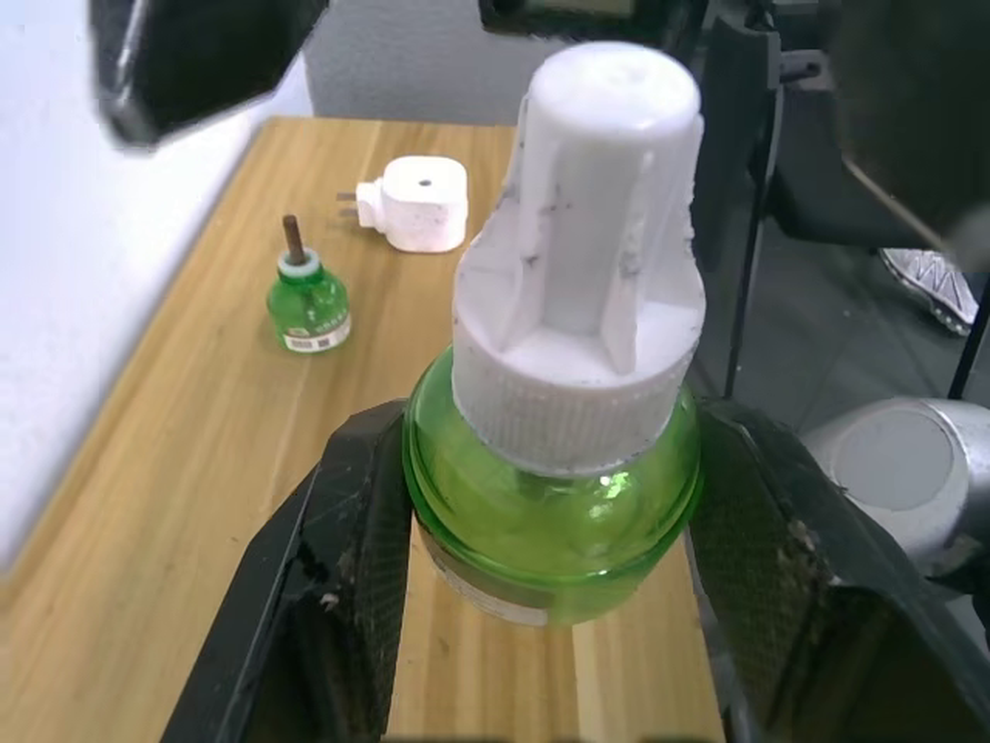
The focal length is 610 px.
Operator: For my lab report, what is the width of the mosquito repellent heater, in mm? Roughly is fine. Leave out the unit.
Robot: 75
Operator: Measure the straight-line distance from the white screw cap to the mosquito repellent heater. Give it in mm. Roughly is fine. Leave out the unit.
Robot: 349
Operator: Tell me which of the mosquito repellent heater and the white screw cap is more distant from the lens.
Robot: mosquito repellent heater
